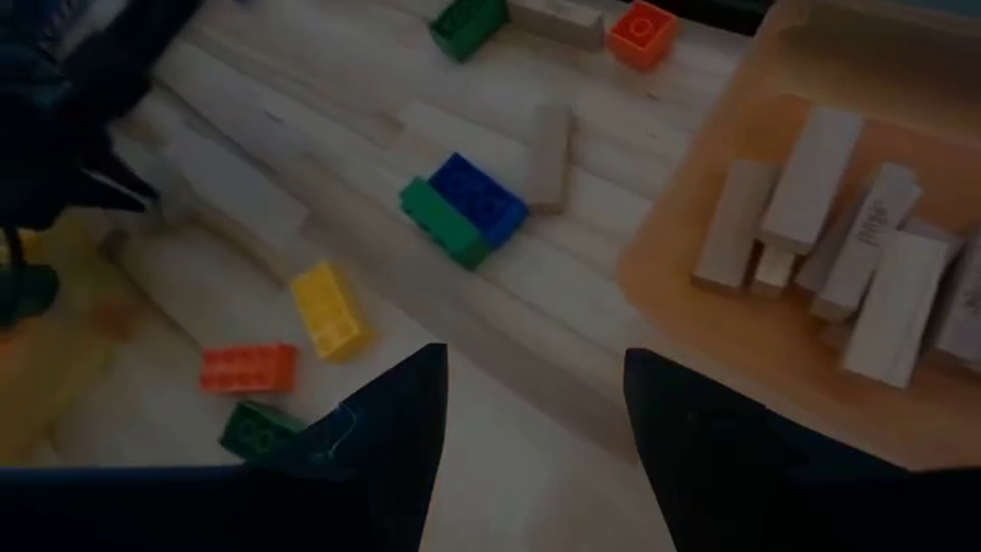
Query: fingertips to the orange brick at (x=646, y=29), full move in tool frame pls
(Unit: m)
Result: right 0.087 meters; up 0.094 meters; forward 0.266 meters
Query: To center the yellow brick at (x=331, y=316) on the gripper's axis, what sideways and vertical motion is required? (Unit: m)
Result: left 0.120 meters; down 0.083 meters
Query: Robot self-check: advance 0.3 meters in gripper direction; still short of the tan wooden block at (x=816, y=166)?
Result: no
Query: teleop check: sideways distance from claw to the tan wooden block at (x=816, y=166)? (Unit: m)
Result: right 0.148 meters
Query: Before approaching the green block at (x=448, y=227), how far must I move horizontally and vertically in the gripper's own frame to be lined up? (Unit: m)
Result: left 0.040 meters; down 0.023 meters
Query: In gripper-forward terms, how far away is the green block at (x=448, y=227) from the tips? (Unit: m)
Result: about 0.205 meters
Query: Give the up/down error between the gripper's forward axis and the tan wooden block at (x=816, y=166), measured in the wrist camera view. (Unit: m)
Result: up 0.022 meters
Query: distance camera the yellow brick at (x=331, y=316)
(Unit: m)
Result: about 0.329 meters
